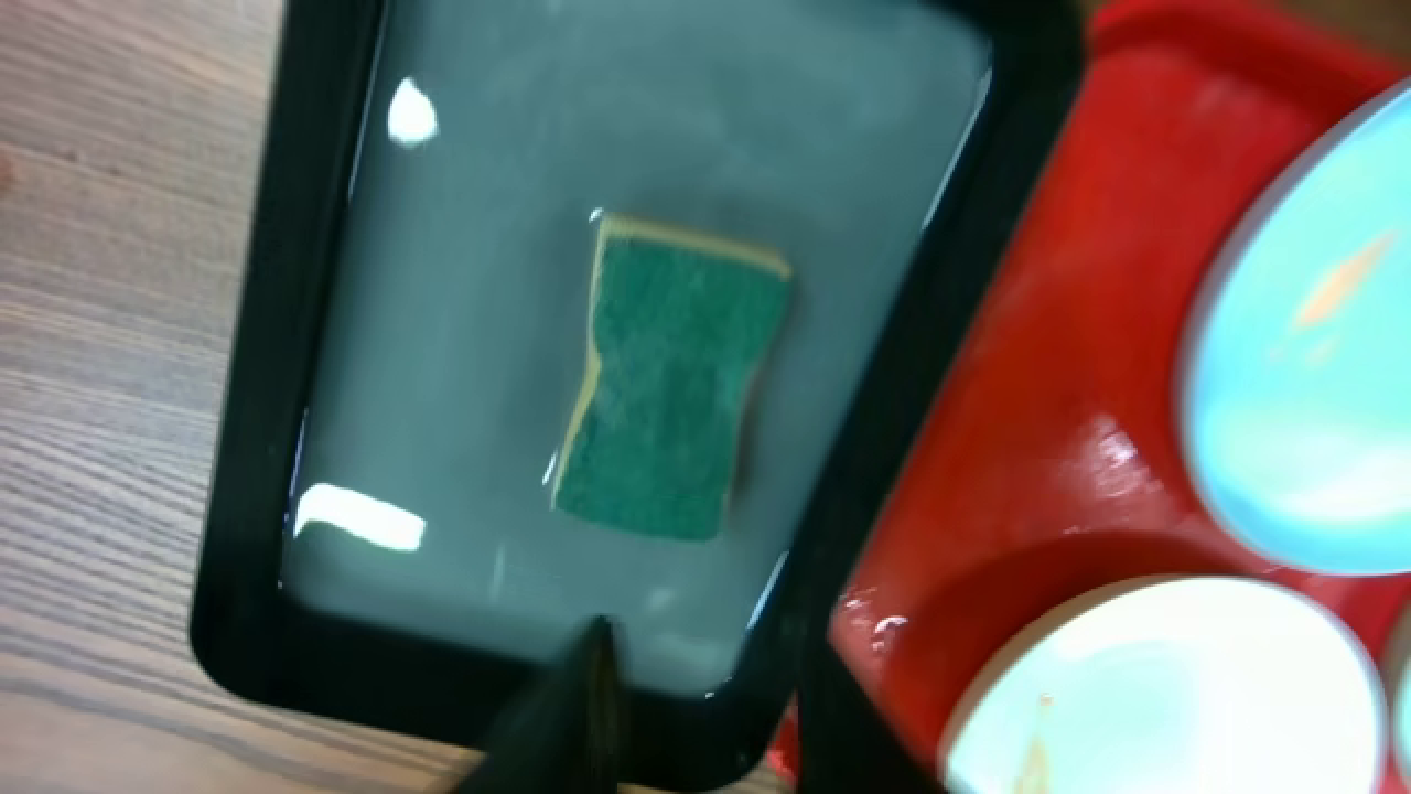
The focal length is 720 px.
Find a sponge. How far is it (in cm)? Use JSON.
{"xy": [688, 305], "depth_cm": 20.0}
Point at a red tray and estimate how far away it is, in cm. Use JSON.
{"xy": [1046, 508], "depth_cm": 26.2}
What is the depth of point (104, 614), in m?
0.251
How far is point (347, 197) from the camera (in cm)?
21.1
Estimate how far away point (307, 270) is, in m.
0.205
